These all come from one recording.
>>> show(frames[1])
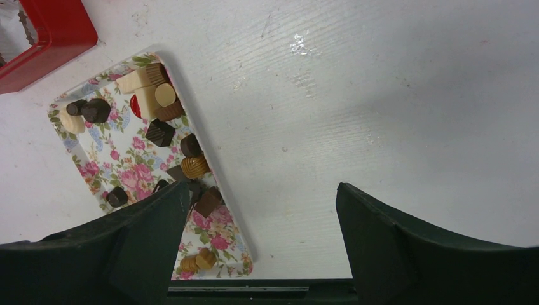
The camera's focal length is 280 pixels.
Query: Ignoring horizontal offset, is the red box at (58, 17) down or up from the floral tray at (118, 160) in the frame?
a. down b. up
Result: b
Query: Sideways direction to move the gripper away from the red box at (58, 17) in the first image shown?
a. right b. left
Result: a
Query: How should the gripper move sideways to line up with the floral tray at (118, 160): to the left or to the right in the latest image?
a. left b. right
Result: a
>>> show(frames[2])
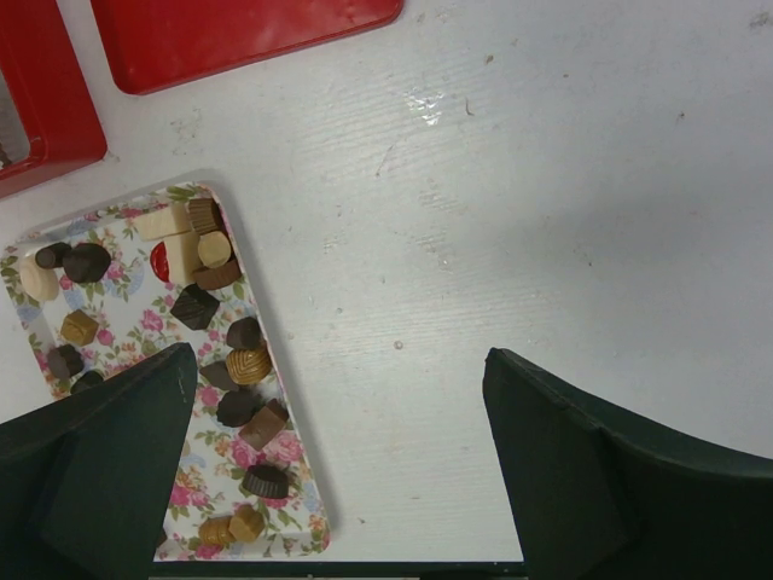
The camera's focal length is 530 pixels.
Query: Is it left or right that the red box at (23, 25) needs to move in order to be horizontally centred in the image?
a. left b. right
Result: b
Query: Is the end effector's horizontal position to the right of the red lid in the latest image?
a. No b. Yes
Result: b
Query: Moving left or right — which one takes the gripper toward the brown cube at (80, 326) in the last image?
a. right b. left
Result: b
